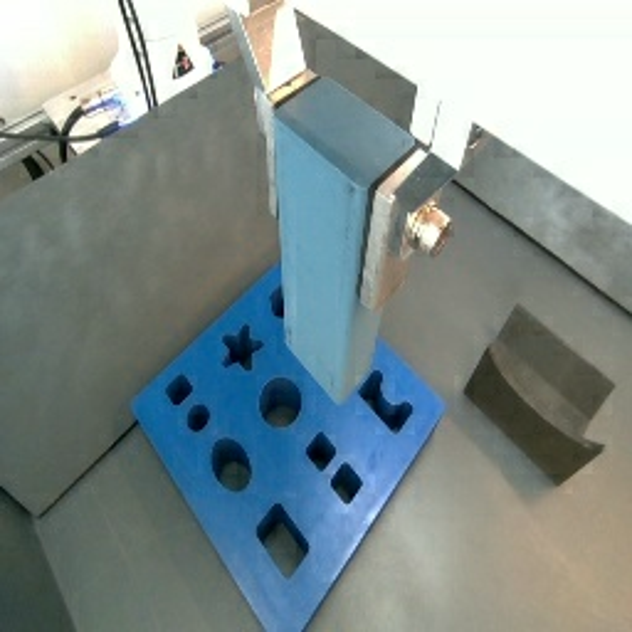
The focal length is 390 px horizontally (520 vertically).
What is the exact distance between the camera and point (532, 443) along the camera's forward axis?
1.350ft

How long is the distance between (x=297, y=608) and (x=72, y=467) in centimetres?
25.8

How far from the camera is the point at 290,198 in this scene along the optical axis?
142 millimetres

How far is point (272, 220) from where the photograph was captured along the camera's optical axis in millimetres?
526

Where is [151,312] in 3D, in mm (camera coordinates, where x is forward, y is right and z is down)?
(436, -177, -5)

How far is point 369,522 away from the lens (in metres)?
0.344

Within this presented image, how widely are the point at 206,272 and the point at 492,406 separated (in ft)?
1.157

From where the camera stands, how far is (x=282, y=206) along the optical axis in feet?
0.487

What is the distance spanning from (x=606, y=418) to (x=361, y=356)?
42.8cm

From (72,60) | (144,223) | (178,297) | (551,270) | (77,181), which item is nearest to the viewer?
(77,181)

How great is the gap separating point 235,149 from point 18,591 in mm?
395

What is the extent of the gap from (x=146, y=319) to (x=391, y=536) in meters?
0.315

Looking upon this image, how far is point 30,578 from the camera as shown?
337 millimetres

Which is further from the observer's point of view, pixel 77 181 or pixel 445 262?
pixel 445 262

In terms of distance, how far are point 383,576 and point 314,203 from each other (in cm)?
32.8

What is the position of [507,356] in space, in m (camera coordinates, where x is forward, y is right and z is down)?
(0.474, 0.245, 0.035)

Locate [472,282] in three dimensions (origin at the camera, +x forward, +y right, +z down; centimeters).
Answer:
(53.6, 22.8, -3.8)

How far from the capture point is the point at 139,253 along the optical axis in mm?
424

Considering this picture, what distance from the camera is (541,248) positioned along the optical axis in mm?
568

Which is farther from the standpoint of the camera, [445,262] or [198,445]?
[445,262]

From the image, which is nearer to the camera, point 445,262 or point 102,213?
point 102,213

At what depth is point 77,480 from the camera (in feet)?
1.333

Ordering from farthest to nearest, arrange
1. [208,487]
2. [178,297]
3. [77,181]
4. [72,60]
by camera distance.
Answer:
[72,60] > [178,297] > [77,181] > [208,487]
